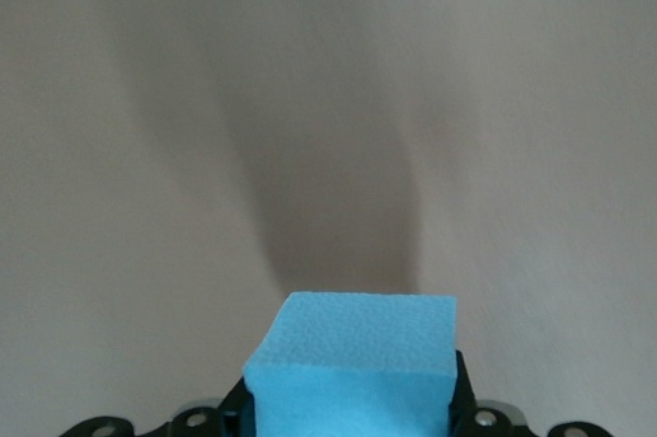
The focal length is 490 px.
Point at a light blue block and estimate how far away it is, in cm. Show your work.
Pixel: (351, 376)
Endpoints: (256, 399), (450, 399)
Size in the image = 450 − 256 = 194 px
Physical size ≈ 5.1 cm
Distance from the camera = focal length × physical size / size in the image = 490 × 5.1 / 194 = 12.9 cm
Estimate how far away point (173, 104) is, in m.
0.22
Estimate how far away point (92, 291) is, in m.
0.25
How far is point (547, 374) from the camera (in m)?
0.24
